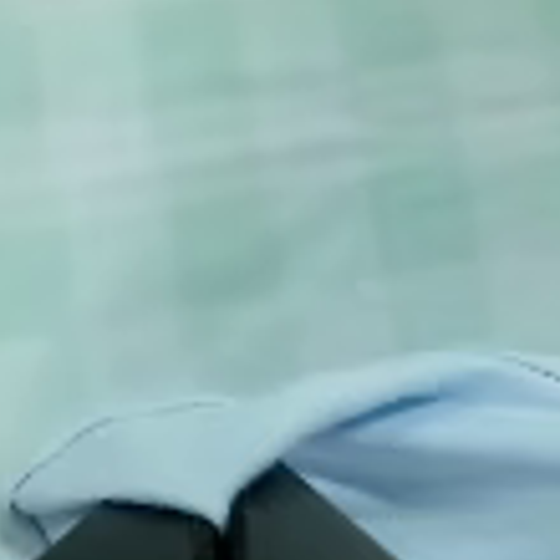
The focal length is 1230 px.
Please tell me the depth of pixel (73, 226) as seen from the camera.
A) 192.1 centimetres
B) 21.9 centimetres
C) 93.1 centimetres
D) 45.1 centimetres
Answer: D
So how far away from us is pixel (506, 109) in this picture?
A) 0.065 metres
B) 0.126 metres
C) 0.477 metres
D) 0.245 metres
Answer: C
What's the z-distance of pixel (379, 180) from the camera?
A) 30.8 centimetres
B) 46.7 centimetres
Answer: B
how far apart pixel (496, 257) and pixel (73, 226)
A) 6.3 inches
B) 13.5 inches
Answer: A
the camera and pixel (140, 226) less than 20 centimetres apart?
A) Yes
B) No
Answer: B
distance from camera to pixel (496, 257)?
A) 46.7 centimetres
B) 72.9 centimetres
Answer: A
